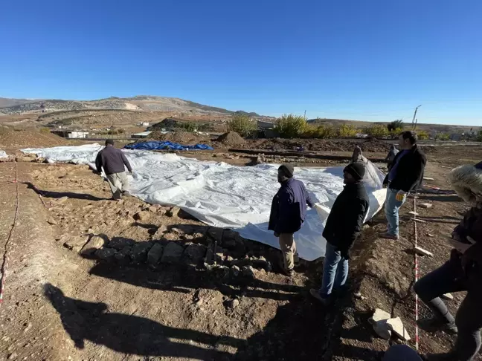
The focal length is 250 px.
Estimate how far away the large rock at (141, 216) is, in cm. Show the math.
Endpoints: (133, 216), (150, 215)
Physical span ≈ 37.7 cm
Span in pixels = √((150 − 133)² + (216 − 215)²) = 17 px
Depth = focal length × physical span / span in pixels = 250 × 37.7 / 17 = 554.4 cm
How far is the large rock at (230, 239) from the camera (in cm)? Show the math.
Endpoints: (228, 229), (228, 248)
Physical span ≈ 34.3 cm
Span in pixels = 248 − 229 = 19 px
Depth = focal length × physical span / span in pixels = 250 × 34.3 / 19 = 451.3 cm
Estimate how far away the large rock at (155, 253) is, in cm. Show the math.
Endpoints: (158, 243), (150, 264)
Physical span ≈ 37.2 cm
Span in pixels = √((158 − 150)² + (264 − 243)²) = 22 px
Depth = focal length × physical span / span in pixels = 250 × 37.2 / 22 = 422.7 cm
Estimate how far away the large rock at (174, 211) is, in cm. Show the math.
Endpoints: (167, 211), (179, 211)
Physical span ≈ 28.7 cm
Span in pixels = 179 − 167 = 12 px
Depth = focal length × physical span / span in pixels = 250 × 28.7 / 12 = 597.9 cm
